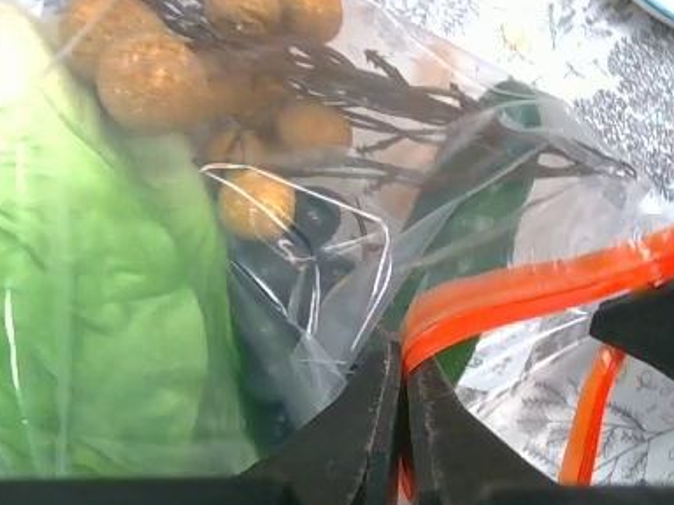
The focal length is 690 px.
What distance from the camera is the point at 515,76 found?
323mm

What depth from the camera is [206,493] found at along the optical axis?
3.7 cm

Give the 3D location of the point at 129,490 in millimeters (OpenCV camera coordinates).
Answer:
(-10, 11, 34)

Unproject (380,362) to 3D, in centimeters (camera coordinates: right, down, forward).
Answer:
(0.8, 2.1, 12.8)

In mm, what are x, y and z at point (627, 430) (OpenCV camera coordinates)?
(142, 87, 321)

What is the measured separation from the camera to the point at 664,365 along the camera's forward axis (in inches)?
9.95

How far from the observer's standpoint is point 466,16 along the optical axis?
1.054 feet

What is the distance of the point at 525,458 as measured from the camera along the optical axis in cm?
8.3

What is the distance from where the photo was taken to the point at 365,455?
85 millimetres

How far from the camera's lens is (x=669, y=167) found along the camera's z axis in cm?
34.2

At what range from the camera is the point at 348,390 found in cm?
11.3

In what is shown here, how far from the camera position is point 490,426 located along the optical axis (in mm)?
298
